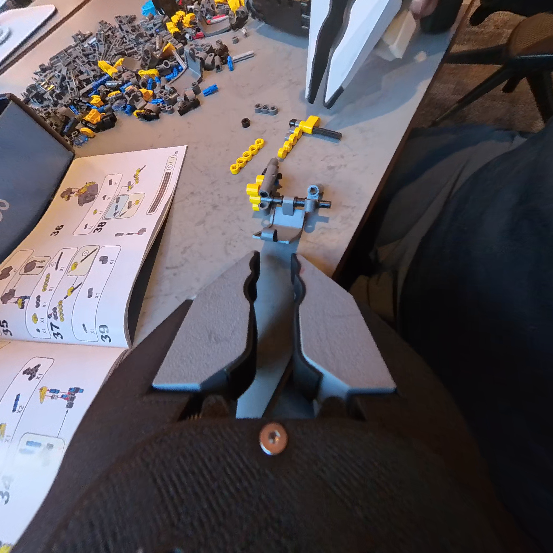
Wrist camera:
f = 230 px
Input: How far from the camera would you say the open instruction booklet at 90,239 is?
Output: 18.2 cm
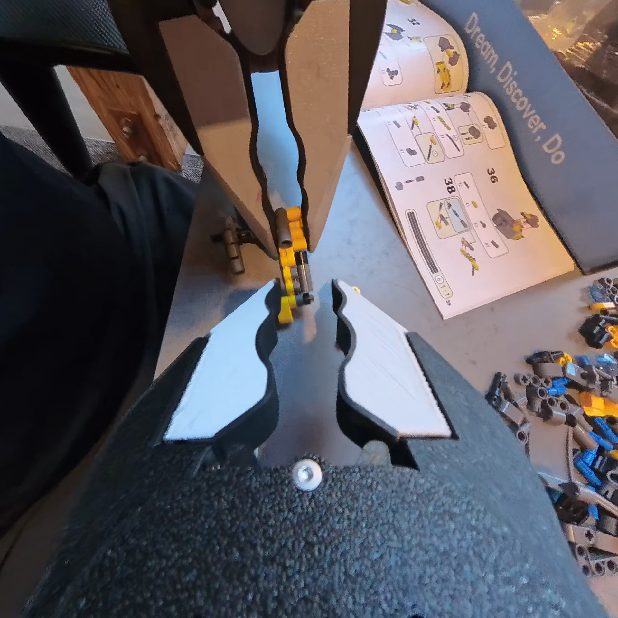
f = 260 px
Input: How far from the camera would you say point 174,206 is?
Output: 27.7 cm
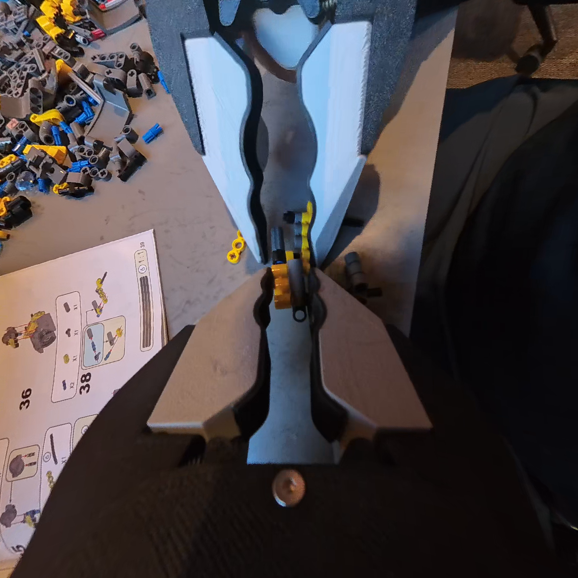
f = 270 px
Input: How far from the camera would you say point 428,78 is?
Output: 17.8 cm
